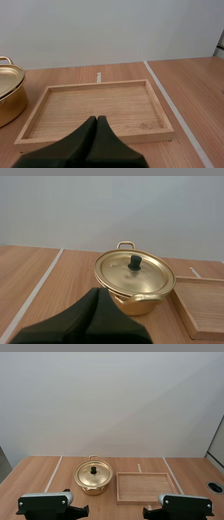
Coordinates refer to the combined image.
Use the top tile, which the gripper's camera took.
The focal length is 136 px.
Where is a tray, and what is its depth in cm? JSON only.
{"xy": [95, 108], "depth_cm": 29.1}
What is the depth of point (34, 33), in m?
0.40
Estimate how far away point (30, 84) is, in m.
0.40
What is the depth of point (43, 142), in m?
0.22
